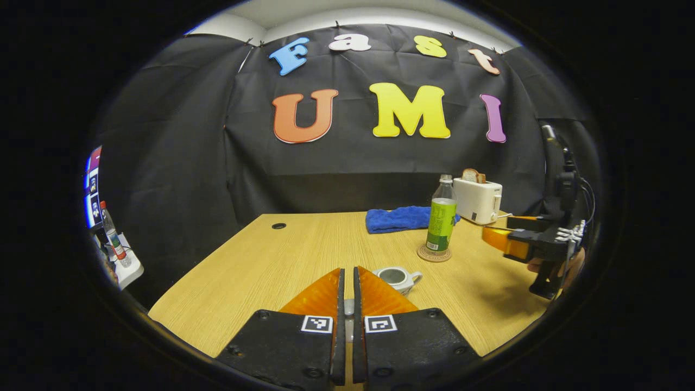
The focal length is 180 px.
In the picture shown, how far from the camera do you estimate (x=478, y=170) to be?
635 mm

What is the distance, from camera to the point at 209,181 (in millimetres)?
596

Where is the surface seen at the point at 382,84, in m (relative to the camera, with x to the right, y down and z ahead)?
(0.156, -0.579, 0.600)

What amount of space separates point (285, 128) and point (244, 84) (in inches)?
18.18

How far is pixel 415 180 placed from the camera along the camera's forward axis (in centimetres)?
68.3

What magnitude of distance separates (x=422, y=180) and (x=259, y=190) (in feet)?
2.428

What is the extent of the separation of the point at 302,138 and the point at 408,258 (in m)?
0.647

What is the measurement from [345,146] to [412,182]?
323 millimetres

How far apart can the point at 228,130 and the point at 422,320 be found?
3.198 feet

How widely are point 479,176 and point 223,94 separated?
125.7cm

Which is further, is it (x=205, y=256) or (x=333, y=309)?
(x=205, y=256)

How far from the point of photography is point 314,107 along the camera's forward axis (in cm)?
66.5

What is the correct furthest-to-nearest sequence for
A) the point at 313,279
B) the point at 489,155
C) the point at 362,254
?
the point at 489,155
the point at 362,254
the point at 313,279

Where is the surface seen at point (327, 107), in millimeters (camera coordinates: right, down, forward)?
(-88, -455, 660)

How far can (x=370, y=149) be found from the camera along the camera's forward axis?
0.673 m

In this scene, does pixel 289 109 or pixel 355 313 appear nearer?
pixel 355 313

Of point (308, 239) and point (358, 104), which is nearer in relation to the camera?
point (308, 239)

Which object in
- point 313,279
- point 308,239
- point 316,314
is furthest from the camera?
point 308,239

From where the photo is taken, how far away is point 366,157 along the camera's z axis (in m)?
0.677

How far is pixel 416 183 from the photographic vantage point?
687 millimetres

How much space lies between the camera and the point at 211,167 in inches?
23.72

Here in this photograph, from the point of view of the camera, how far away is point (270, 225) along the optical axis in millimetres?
589

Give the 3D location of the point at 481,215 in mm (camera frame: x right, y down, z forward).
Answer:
(461, 62, 463)
